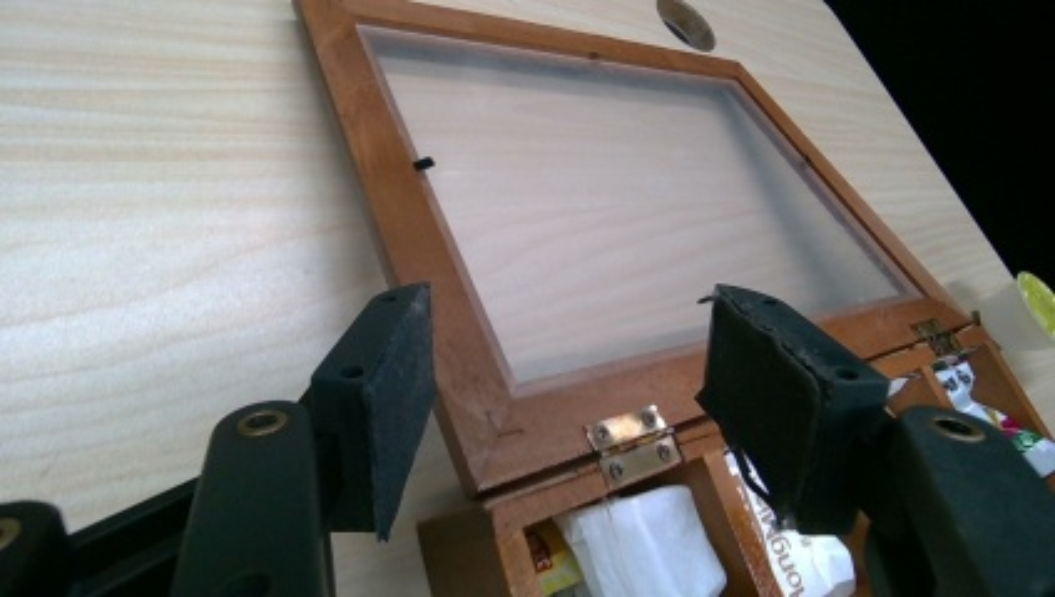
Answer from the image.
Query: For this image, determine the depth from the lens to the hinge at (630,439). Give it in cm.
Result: 13.4 cm.
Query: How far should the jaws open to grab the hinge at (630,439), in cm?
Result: Roughly 1.5 cm.
